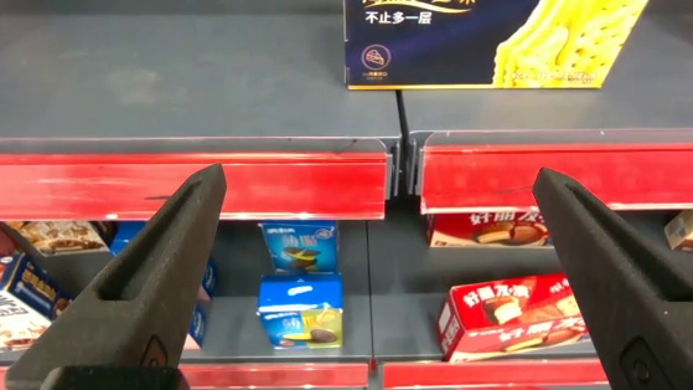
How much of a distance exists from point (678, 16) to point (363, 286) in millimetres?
483

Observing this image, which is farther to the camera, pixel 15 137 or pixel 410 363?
pixel 410 363

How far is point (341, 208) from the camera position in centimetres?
23.7

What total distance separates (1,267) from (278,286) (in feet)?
1.05

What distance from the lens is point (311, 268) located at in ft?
1.93

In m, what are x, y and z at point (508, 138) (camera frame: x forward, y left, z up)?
(0.222, -0.090, 0.031)

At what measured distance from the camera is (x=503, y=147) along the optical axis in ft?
0.73

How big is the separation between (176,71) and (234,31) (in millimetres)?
59

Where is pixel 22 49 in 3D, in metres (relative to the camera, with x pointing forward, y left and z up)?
(0.291, 0.232, 0.105)

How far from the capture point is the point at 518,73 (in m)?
0.24

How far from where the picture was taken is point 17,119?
0.24m

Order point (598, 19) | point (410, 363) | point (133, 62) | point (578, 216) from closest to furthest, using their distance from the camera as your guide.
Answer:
point (578, 216) → point (598, 19) → point (133, 62) → point (410, 363)

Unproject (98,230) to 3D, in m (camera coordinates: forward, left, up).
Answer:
(0.627, 0.381, -0.054)

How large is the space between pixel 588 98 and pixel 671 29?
0.12 m

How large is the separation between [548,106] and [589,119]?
0.02 metres

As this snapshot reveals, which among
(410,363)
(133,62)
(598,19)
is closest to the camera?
(598,19)

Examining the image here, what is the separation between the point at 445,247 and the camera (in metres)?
0.66

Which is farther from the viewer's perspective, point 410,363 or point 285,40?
point 410,363

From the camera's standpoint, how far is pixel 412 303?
23.81 inches

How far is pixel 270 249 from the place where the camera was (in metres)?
0.56

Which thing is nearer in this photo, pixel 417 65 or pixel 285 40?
pixel 417 65

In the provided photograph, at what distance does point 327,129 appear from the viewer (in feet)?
0.74

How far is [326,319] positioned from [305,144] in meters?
0.32
